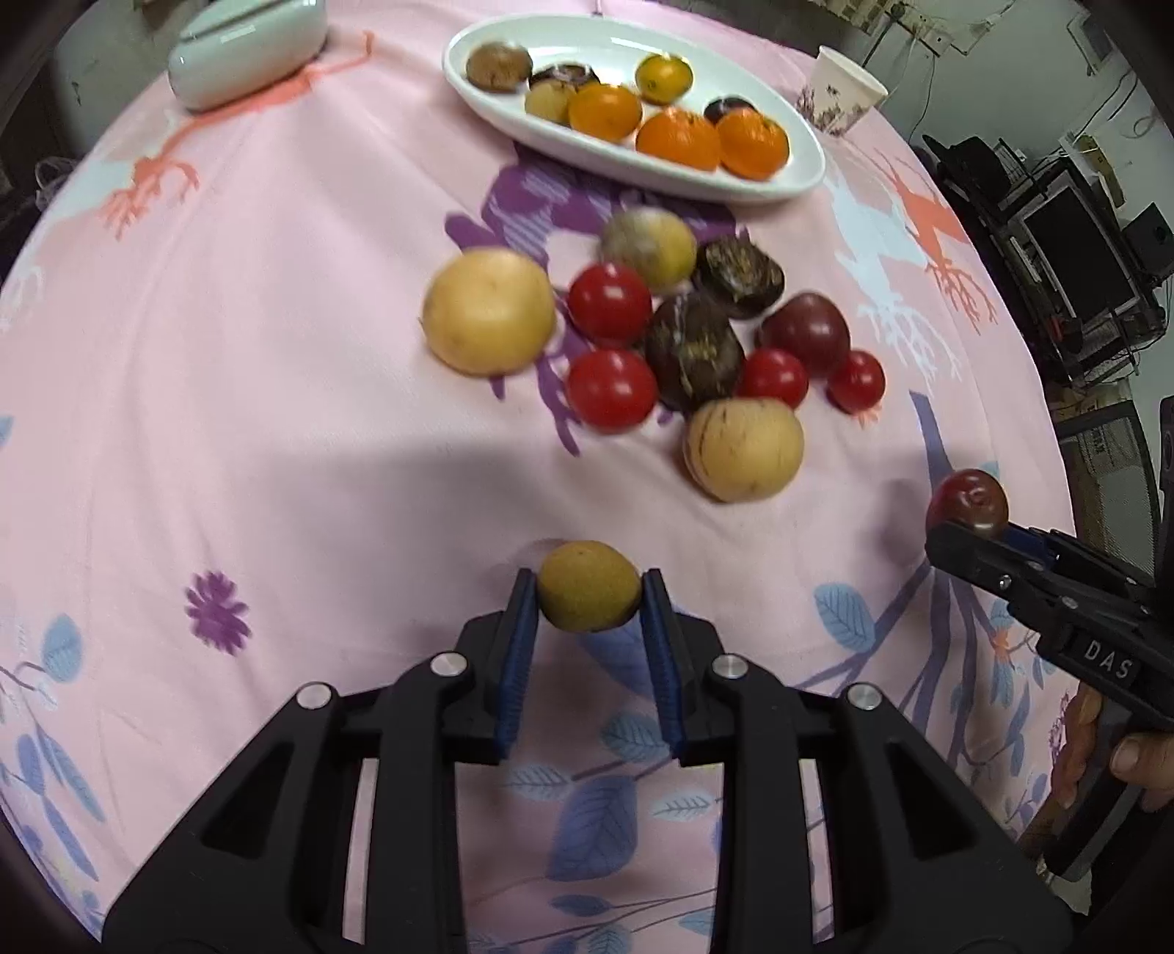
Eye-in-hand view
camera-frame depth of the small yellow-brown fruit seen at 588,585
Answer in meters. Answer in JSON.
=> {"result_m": 0.109}
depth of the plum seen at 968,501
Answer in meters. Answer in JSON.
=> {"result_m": 0.128}
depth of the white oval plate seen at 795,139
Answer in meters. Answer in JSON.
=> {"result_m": 0.236}
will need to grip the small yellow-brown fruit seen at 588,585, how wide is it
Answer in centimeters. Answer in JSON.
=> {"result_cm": 2.7}
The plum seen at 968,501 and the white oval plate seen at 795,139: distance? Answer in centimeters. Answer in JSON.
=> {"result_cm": 27.2}
